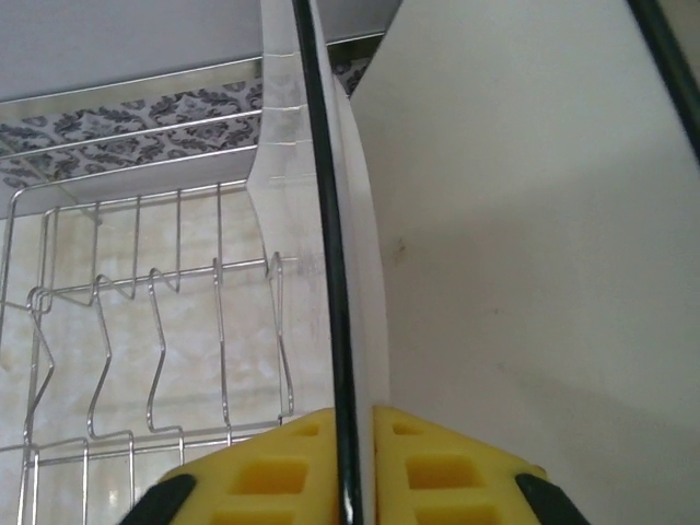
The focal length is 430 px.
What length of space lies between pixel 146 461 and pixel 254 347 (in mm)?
102

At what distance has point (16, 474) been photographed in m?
0.287

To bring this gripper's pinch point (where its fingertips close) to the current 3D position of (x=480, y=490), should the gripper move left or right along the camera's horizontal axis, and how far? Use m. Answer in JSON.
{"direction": "right", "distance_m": 0.018}

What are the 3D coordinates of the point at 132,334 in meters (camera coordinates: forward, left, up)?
(0.306, 0.155, -0.048)

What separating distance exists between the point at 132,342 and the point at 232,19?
0.223 m

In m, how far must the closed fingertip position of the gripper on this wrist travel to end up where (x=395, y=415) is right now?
0.013

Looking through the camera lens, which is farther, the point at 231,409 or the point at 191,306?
the point at 191,306

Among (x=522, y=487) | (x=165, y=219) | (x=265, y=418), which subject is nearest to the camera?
(x=522, y=487)

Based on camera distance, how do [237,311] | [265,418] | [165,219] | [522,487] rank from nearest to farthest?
[522,487] → [265,418] → [237,311] → [165,219]

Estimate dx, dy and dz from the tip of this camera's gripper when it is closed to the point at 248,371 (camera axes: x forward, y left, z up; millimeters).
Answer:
(197, 69, -35)

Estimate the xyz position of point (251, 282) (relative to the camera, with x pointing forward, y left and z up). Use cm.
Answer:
(30.7, 7.1, -1.1)

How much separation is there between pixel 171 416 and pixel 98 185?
172 millimetres

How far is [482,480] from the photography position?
6.3cm

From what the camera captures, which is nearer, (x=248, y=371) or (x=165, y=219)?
(x=248, y=371)

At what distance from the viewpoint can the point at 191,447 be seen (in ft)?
0.922

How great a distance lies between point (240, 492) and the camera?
0.063m

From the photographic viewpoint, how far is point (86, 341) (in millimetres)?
307

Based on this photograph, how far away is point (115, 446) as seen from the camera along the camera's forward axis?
286mm

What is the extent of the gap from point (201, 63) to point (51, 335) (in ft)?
0.749

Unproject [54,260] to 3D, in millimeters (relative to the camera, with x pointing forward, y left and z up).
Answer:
(326, 227, 5)

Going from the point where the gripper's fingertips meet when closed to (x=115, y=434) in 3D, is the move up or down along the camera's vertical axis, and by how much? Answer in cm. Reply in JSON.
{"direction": "down", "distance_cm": 7.6}

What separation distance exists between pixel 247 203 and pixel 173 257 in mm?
68

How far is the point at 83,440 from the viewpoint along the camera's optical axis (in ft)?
0.941

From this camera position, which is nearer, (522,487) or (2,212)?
(522,487)

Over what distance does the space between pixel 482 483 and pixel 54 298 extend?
0.353m

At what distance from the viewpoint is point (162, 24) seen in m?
0.197

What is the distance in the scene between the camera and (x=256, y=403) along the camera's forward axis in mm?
285
